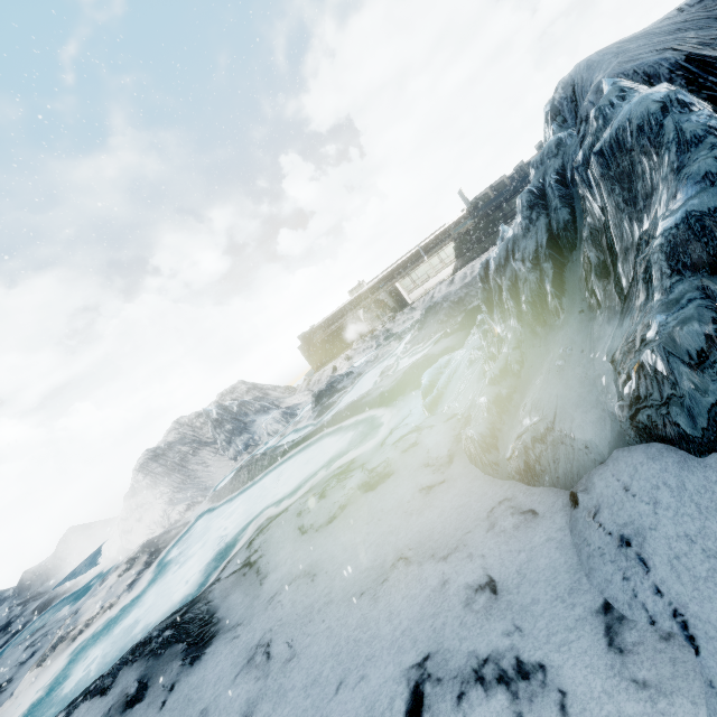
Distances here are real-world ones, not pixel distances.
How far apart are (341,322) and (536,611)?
38537 millimetres

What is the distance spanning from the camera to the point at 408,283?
1519 inches

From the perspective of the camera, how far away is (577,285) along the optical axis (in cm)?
577

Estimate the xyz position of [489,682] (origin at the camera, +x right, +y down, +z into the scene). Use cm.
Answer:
(131, 325, 359)

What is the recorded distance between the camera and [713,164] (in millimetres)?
3324

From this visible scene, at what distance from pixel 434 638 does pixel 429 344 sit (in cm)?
1744

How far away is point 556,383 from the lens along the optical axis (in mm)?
5582

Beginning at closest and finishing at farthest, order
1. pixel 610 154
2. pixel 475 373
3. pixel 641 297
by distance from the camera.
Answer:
pixel 641 297 → pixel 610 154 → pixel 475 373

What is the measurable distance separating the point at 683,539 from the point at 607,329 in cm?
269

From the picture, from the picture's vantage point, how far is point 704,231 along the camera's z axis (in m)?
3.32

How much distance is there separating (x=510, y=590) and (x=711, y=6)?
952 cm

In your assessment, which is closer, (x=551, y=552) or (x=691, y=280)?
(x=691, y=280)

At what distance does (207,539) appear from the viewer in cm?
1667

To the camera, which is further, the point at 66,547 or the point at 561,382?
the point at 66,547

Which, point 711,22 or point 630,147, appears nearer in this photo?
point 630,147

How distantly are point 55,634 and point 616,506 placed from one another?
25819 mm

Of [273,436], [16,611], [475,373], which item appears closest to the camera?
[475,373]

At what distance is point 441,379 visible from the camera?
1175 cm

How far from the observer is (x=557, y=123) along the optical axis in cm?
707

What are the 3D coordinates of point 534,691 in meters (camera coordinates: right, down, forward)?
(1.63, 3.07, 3.30)

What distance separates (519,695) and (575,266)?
570cm

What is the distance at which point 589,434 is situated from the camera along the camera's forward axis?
4.82m

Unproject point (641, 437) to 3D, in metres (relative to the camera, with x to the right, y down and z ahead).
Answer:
(3.31, 0.92, 4.20)
